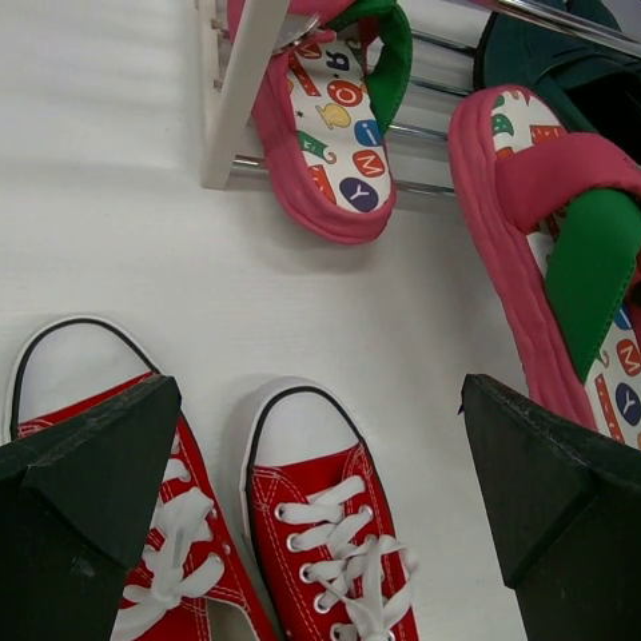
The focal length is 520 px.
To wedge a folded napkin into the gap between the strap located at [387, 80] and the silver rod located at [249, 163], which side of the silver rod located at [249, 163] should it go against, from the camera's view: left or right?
Right.
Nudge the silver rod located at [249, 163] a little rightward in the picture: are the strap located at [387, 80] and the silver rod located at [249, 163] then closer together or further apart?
Closer together.
